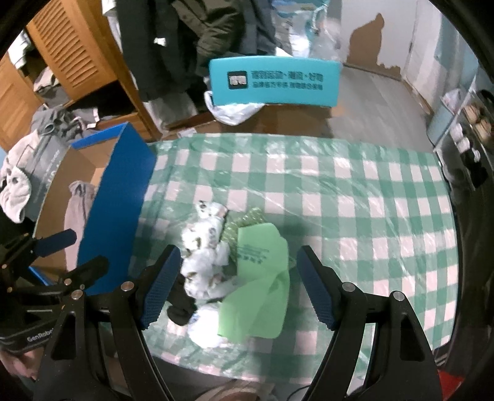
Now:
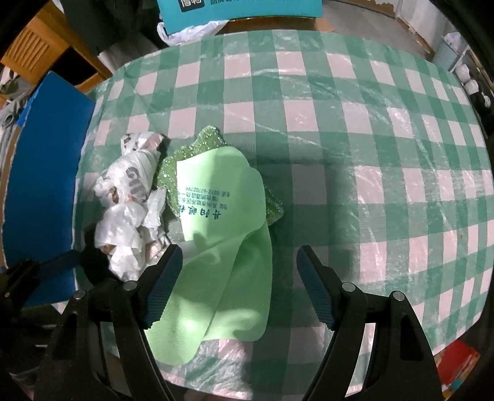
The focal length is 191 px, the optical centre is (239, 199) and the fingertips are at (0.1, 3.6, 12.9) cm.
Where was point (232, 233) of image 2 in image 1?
[268, 273]
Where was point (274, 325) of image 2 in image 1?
[286, 329]
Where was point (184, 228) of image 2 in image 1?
[238, 267]
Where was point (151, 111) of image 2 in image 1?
[214, 185]
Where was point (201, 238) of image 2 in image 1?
[249, 274]
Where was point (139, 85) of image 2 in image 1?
[203, 160]
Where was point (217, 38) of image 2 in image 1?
[263, 137]
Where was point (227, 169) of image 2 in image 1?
[267, 236]
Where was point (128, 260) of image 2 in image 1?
[202, 283]
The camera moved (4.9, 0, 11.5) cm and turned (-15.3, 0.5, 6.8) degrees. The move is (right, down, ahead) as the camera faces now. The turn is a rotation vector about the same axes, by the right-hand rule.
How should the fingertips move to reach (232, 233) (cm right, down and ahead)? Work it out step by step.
Match in image 1: (268, 273)
Lens distortion: too large to triangulate
Depth by eye ≈ 14.0 cm
Right of the camera = (x − centre x) × depth ÷ focal length = (232 − 239) × 14.0 ÷ 191 = -0.5 cm
Down from the camera = (y − centre y) × depth ÷ focal length = (233 − 199) × 14.0 ÷ 191 = 2.5 cm
Offset = (right, down, depth) − fingertips = (-0.5, 2.5, 14.0) − (0.1, 3.6, 12.9) = (-0.6, -1.1, 1.1) cm
Is that point where the fingertips would close? maybe
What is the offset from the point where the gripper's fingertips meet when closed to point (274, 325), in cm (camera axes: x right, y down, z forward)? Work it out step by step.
Match in image 1: (286, 329)
Lens distortion: too large to triangulate
Depth by eye ≈ 13.1 cm
Right of the camera ≈ 2.9 cm
Down from the camera ≈ 10.4 cm
Offset = (right, down, depth) − fingertips = (2.9, 10.4, 13.1) − (0.1, 3.6, 12.9) = (2.8, 6.8, 0.2) cm
Is that point where the fingertips would close? no
